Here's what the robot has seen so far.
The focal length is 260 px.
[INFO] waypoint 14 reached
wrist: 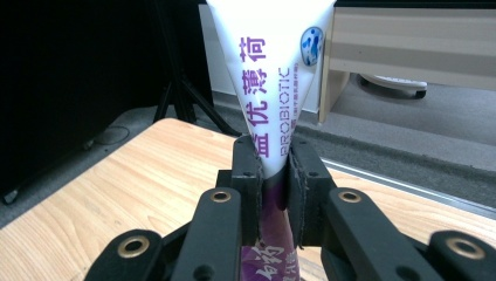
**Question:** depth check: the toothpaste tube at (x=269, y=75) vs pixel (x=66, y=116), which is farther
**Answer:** It's pixel (x=66, y=116).

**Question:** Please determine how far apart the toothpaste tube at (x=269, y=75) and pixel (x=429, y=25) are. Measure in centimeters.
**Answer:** About 117.5 cm, straight-line.

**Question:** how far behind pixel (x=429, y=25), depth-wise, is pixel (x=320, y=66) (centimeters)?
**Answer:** Roughly 31.7 cm.

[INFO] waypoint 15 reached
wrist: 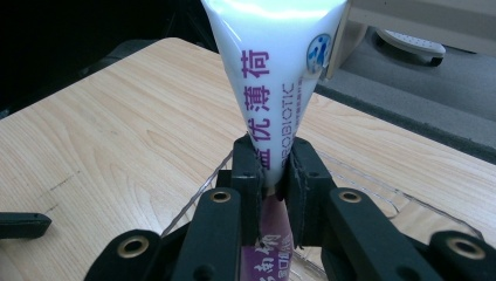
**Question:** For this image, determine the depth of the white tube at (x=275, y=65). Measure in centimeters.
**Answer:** Its depth is about 6.9 cm.

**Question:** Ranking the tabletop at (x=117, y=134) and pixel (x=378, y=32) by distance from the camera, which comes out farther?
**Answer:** The more distant is pixel (x=378, y=32).

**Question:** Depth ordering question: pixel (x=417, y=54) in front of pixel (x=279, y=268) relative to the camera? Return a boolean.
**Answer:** false

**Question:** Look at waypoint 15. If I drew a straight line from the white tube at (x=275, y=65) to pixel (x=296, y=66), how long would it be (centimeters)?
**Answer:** 0.6 cm or so.

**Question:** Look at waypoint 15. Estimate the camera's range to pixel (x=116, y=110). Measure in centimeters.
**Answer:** 32.1 cm or so.

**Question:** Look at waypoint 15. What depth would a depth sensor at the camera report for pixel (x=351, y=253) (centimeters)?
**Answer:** 5.6 cm or so.

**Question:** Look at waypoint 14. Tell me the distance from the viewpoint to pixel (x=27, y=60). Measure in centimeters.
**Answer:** It's roughly 102.8 cm from the lens.

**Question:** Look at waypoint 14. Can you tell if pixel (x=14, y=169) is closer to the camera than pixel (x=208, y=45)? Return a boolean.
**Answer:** true

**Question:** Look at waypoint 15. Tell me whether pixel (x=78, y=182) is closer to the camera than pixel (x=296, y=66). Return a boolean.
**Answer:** false

